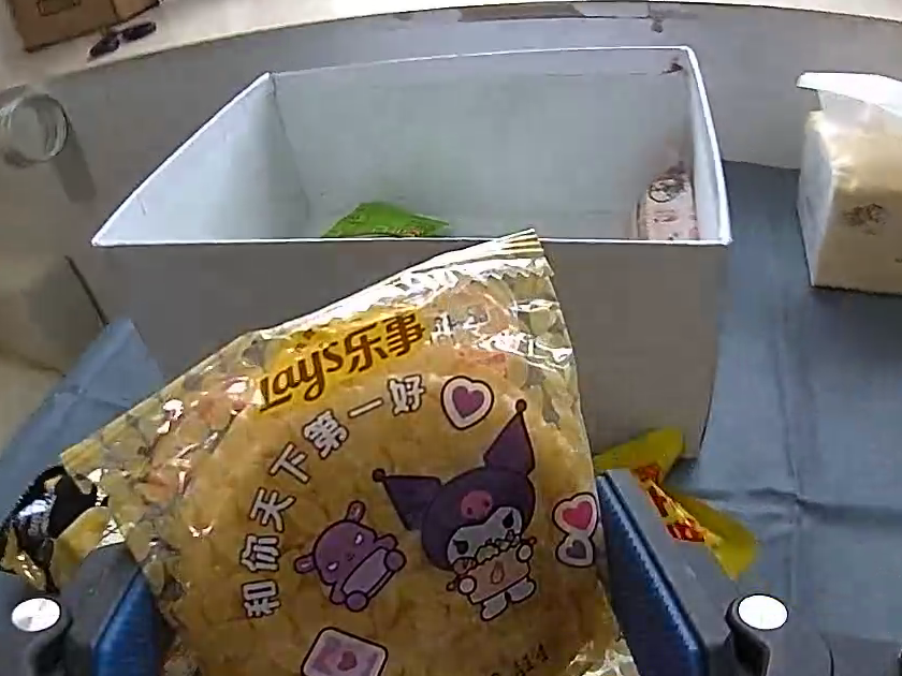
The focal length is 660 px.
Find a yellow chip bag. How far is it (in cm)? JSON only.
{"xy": [397, 535], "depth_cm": 8.9}
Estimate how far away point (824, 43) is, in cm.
36.1
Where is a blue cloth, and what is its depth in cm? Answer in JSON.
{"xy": [869, 424], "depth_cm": 25.9}
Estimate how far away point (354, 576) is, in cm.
8.7
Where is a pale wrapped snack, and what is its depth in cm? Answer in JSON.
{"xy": [668, 202], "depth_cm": 33.6}
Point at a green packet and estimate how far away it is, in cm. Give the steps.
Location: (381, 218)
Endpoints: (336, 219), (440, 219)
Size in the image = 440 - 336 = 104 px
Physical size ≈ 7.7 cm
Depth = focal length * physical size / size in the image = 660 * 7.7 / 104 = 48.9 cm
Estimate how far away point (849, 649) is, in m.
0.06
